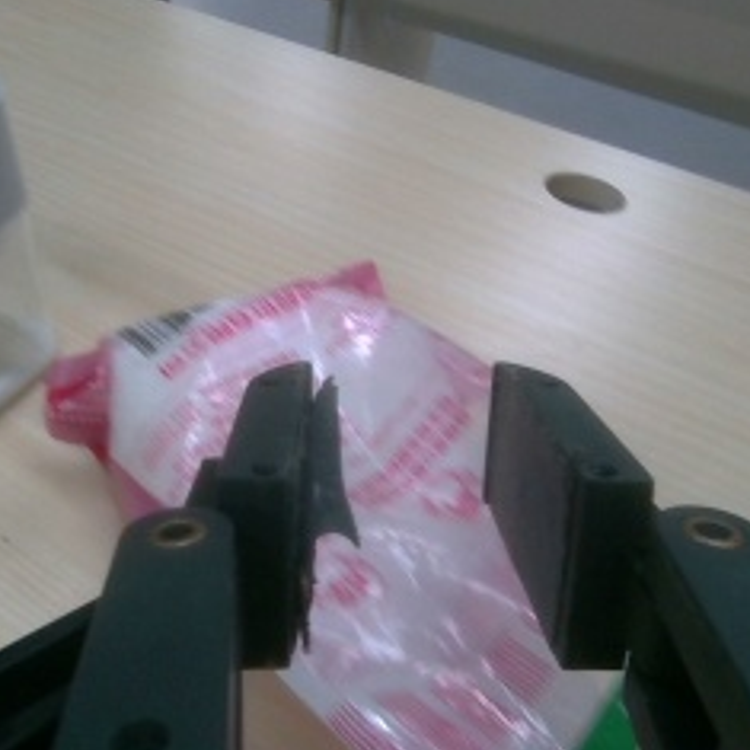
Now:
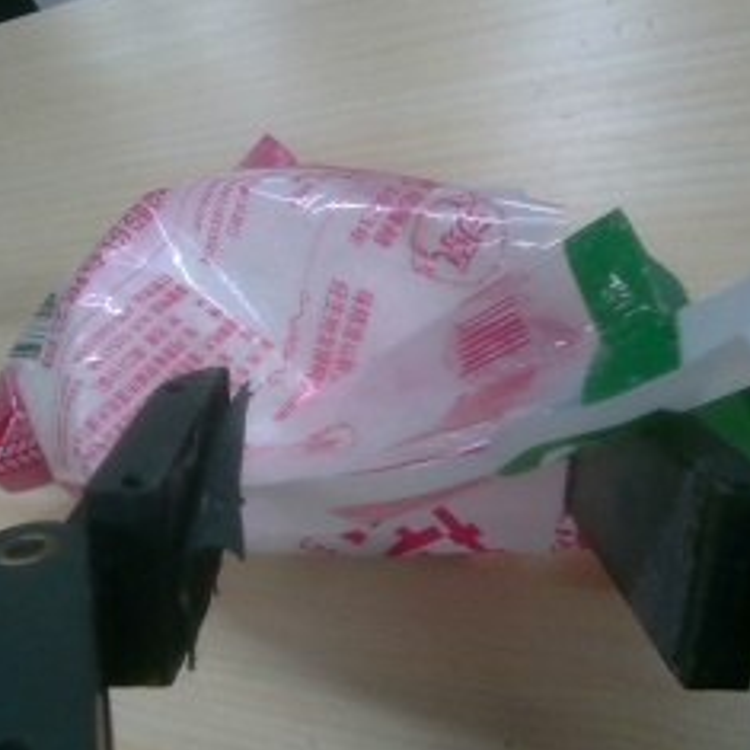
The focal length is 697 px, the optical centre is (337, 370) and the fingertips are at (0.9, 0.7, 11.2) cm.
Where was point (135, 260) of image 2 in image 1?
[275, 331]
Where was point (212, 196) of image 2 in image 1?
[355, 310]
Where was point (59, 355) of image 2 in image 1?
[184, 376]
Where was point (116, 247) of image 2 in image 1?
[263, 316]
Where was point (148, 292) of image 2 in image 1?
[275, 358]
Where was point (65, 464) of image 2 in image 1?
[150, 463]
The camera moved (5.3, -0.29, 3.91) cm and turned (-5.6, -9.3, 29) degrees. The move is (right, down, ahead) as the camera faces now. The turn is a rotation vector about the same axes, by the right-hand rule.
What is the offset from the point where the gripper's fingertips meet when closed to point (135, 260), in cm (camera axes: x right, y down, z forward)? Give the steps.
Same point in image 1: (275, 331)
Lens distortion: small
Without the rotation = (275, 331) rotated by (5.6, 9.3, -29) degrees = (355, 272)
Shift in x = 355 − 135 = 220 px
Pixels from centre = 355 − 337 = 18 px
Depth = (focal length × move right − pixels from centre × move ahead) / shift = (697 × 5.3 − 18 × 3.91) / 220 = (3694.1 − 70.38) / 220 = 3623.72 / 220 = 16.5 cm
Right of the camera = (x − centre x) × depth / focal length = (135 − 337) × 16.5 / 697 = -4.8 cm
Down from the camera = (y − centre y) × depth / focal length = (260 − 370) × 16.5 / 697 = -2.6 cm
From the fingertips = (right, down, depth) − fingertips = (-4.8, -2.6, 16.5) − (0.9, 0.7, 11.2) = (-5.7, -3.3, 5.3) cm
Would the fingertips close on that exact spot? no
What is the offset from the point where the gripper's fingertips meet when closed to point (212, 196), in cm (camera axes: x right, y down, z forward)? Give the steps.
Same point in image 1: (355, 310)
Lens distortion: small
Without the rotation = (355, 310) rotated by (5.6, 9.3, -29) degrees = (416, 212)
Shift in x = 416 − 212 = 204 px
Pixels from centre = 416 − 337 = 79 px
Depth = (focal length × move right − pixels from centre × move ahead) / shift = (697 × 5.3 − 79 × 3.91) / 204 = (3694.1 − 308.89) / 204 = 3385.21 / 204 = 16.6 cm
Right of the camera = (x − centre x) × depth / focal length = (212 − 337) × 16.6 / 697 = -3.0 cm
Down from the camera = (y − centre y) × depth / focal length = (196 − 370) × 16.6 / 697 = -4.1 cm
From the fingertips = (right, down, depth) − fingertips = (-3.0, -4.1, 16.6) − (0.9, 0.7, 11.2) = (-3.9, -4.8, 5.4) cm
Would the fingertips close on that exact spot? no
